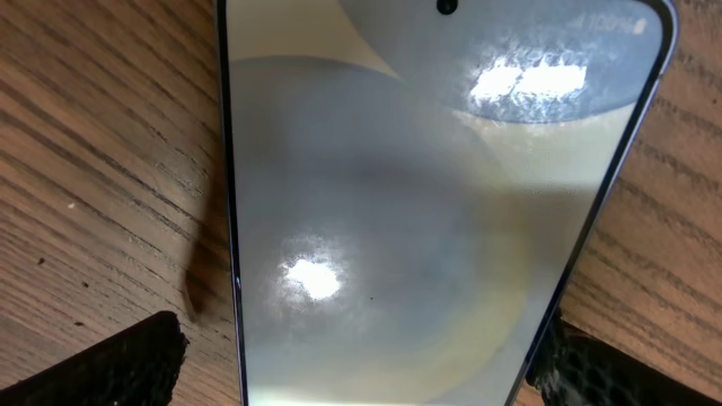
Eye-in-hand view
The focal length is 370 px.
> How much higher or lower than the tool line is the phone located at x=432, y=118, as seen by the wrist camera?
2.2 inches up
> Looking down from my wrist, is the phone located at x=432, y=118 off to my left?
no
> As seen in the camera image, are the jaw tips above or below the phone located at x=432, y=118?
below
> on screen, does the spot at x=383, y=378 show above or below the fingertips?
below
